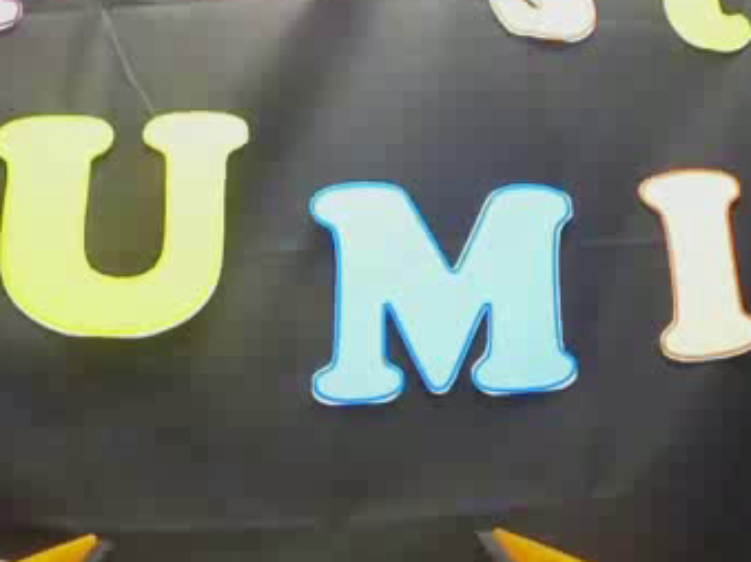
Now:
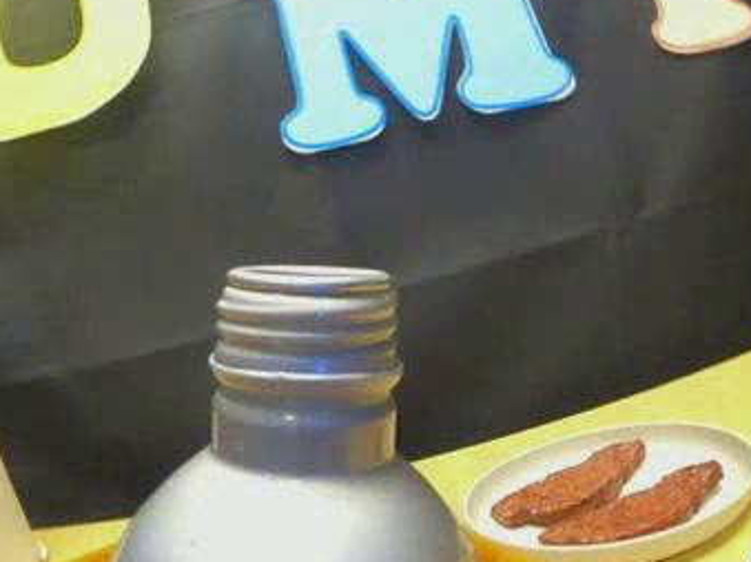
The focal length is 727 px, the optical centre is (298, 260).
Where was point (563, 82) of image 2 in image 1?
[565, 375]
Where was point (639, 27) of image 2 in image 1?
[650, 330]
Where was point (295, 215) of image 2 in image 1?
[306, 450]
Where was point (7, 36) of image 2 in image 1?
[91, 237]
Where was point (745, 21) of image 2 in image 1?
[748, 335]
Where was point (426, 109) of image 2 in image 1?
[439, 384]
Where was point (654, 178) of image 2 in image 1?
[613, 465]
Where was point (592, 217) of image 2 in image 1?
[547, 493]
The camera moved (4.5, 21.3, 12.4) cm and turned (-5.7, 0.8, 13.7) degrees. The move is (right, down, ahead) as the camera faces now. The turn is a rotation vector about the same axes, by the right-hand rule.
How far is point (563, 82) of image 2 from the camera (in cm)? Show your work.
Same point in image 1: (565, 375)
Lens distortion: too large to triangulate
Depth by eye ≈ 71.9 cm
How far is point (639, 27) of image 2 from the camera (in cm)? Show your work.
Same point in image 1: (650, 330)
Lens distortion: too large to triangulate
Depth by eye ≈ 73.4 cm
